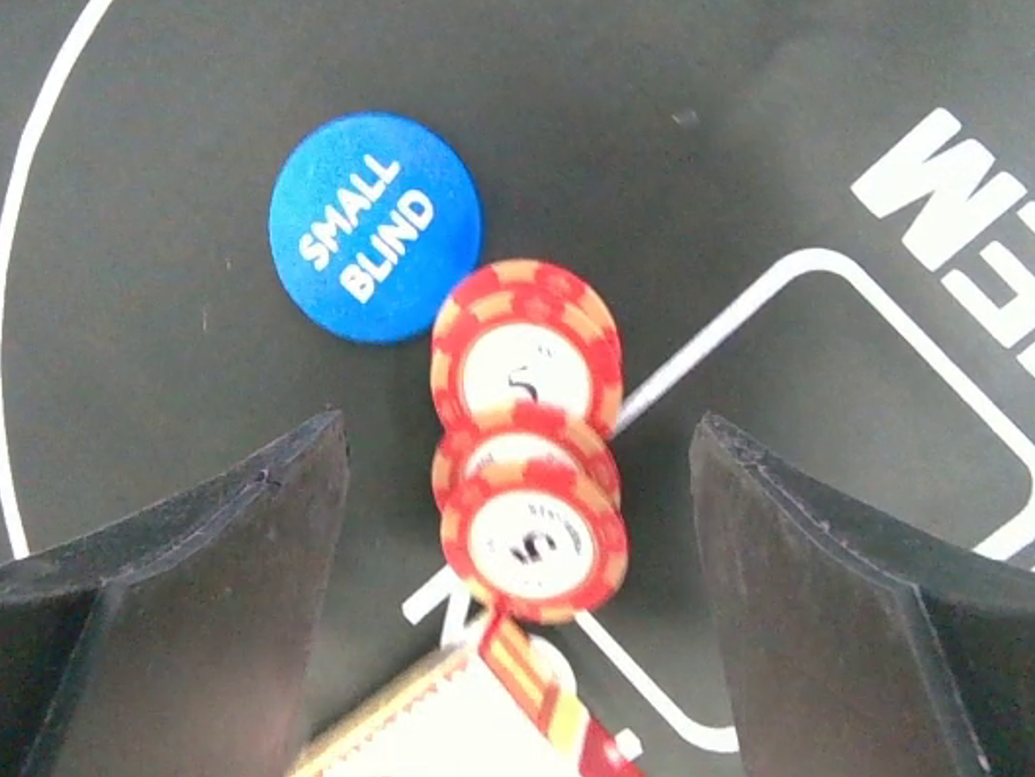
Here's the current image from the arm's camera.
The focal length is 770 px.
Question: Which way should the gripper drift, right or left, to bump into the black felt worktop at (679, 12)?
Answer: Right

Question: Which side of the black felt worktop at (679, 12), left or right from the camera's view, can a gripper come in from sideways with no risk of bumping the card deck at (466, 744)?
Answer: Right

